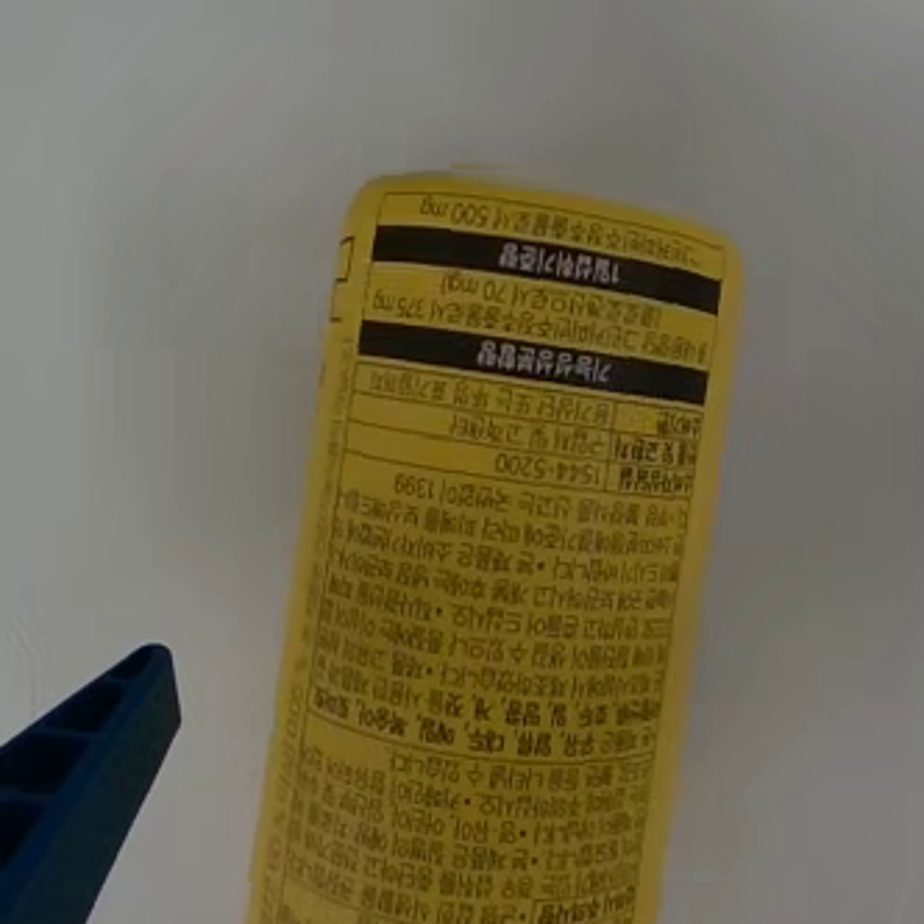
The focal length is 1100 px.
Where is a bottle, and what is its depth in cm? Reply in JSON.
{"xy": [466, 808], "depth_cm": 14.2}
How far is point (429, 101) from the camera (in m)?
0.21
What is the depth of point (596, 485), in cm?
14.6
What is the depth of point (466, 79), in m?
0.21
